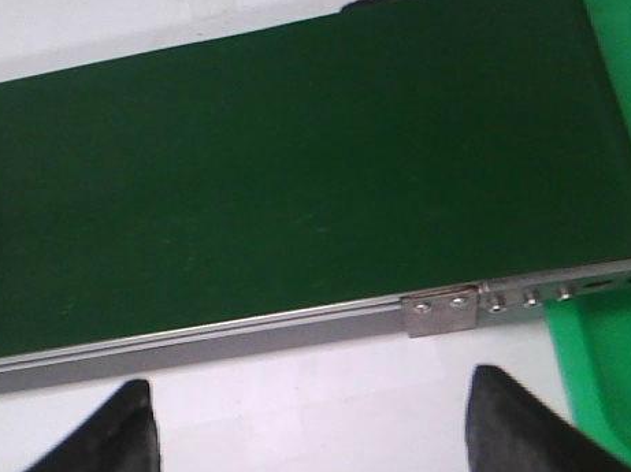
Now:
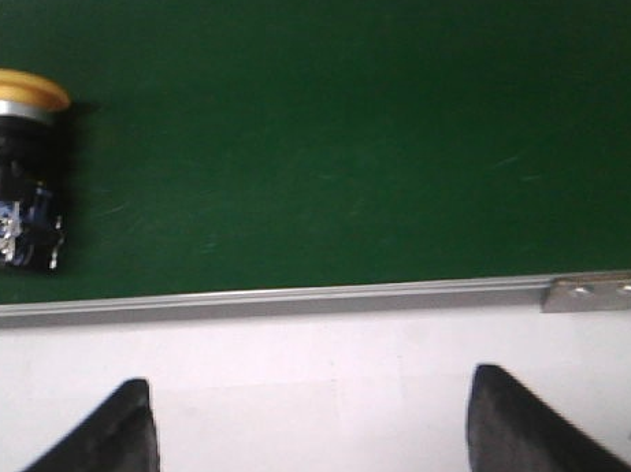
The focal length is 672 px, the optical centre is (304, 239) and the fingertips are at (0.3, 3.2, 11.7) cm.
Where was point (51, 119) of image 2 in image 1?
out of view
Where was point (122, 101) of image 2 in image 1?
out of view
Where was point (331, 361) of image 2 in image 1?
[238, 400]
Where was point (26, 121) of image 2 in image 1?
out of view
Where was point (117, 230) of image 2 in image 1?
out of view
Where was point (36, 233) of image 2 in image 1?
out of view
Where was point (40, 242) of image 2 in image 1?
out of view
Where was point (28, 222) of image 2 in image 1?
out of view
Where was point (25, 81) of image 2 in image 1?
out of view
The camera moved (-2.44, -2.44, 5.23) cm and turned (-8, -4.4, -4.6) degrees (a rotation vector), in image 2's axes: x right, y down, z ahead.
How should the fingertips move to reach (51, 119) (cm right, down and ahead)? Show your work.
In image 1: out of view, so can't triangulate
Depth by eye ≈ 28.4 cm
Right of the camera = (x - centre x) · depth / focal length = (51 - 304) · 28.4 / 672 = -10.7 cm
Down from the camera = (y - centre y) · depth / focal length = (119 - 239) · 28.4 / 672 = -5.1 cm
Offset = (right, down, depth) - fingertips = (-10.7, -5.1, 28.4) - (0.3, 3.2, 11.7) = (-11.0, -8.3, 16.7) cm
If I closed now, would that point be between the fingertips? no
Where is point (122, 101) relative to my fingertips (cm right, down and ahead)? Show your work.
In image 1: out of view, so can't triangulate
Depth by eye ≈ 29.4 cm
Right of the camera = (x - centre x) · depth / focal length = (122 - 304) · 29.4 / 672 = -8.0 cm
Down from the camera = (y - centre y) · depth / focal length = (101 - 239) · 29.4 / 672 = -6.0 cm
Offset = (right, down, depth) - fingertips = (-8.0, -6.0, 29.4) - (0.3, 3.2, 11.7) = (-8.3, -9.2, 17.7) cm
If I closed now, would that point be between the fingertips? no
